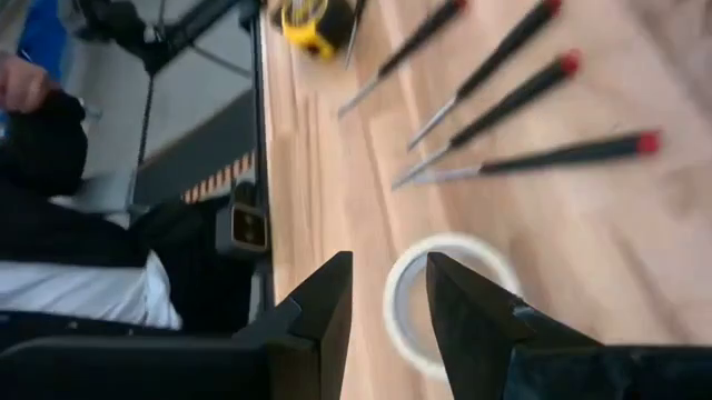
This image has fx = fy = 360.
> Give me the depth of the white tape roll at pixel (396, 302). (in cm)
27.9 cm
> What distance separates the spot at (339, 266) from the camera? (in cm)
9.2 cm
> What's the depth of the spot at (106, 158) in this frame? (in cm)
257.4 cm
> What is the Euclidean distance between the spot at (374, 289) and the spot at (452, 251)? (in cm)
7.7 cm
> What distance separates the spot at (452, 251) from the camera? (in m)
0.277 m
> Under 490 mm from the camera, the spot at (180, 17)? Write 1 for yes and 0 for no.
0
